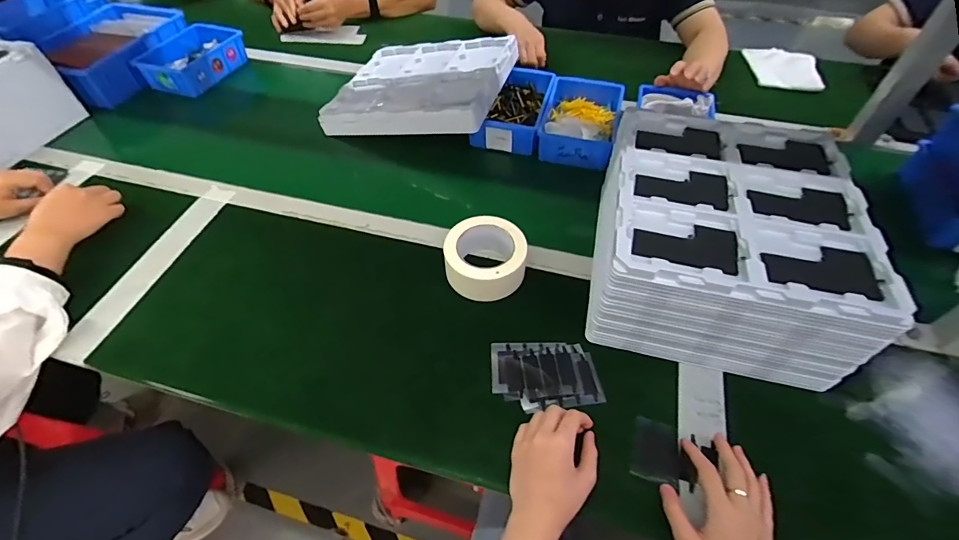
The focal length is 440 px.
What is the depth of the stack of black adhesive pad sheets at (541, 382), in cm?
52.9
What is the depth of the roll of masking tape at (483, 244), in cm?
60.7
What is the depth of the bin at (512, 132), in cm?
83.1
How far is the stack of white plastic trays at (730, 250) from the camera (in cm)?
57.7
